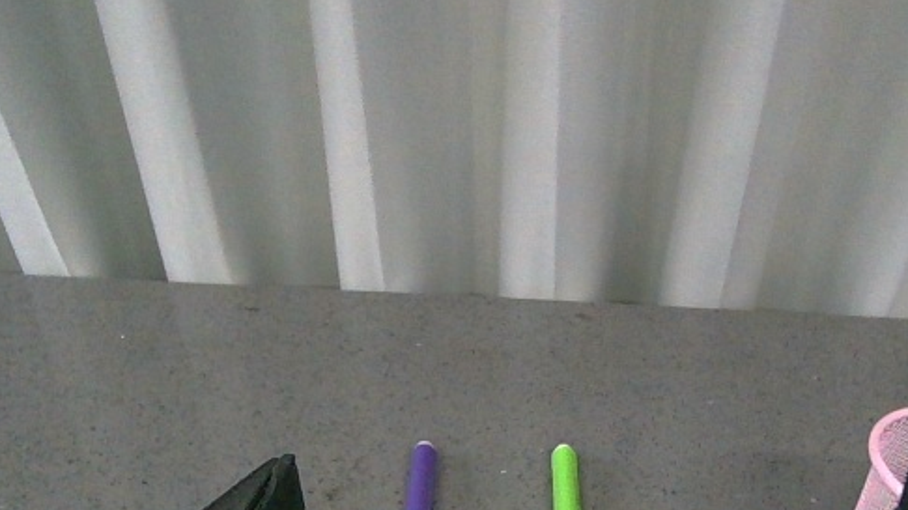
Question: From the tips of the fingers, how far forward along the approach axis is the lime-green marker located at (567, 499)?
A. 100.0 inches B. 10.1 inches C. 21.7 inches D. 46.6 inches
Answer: B

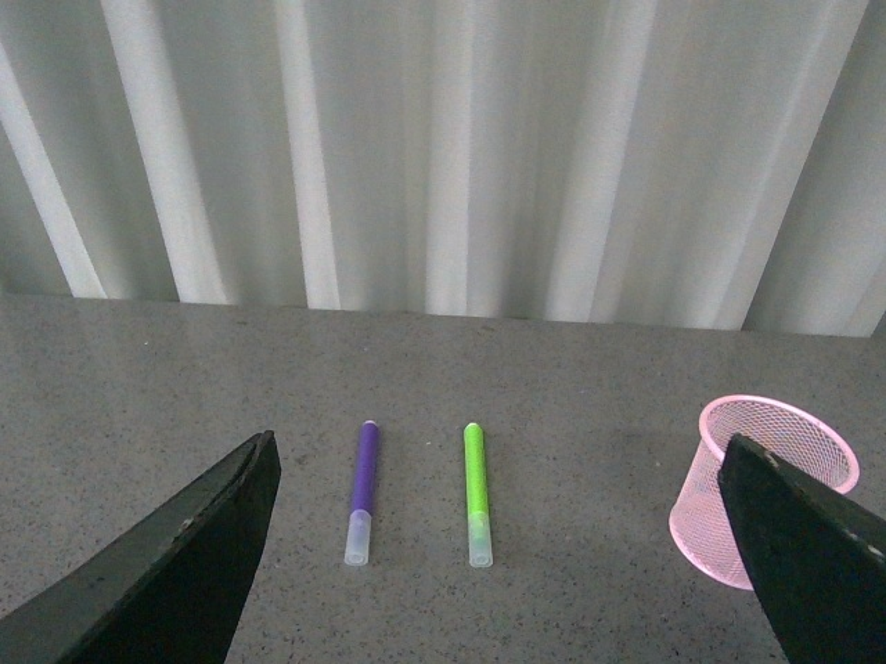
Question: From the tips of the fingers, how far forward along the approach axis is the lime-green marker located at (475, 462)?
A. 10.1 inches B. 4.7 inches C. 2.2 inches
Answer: A

